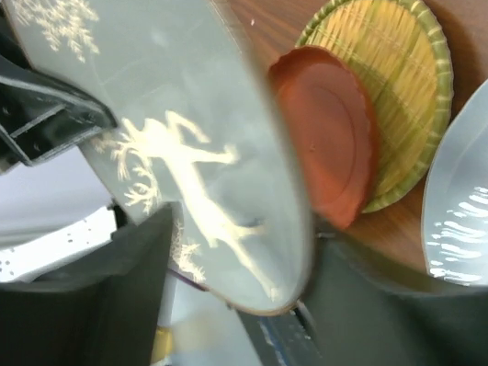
Prompt: If you push the woven yellow plate at (376, 26) toward the centre of the photo, on which side of it are you, left or right?
(A) right (B) left
Response: (A) right

Prompt: If the woven yellow plate at (376, 26) were pushed a little toward the right edge of the frame, would it get farther from the centre?
(A) no (B) yes
Response: (B) yes

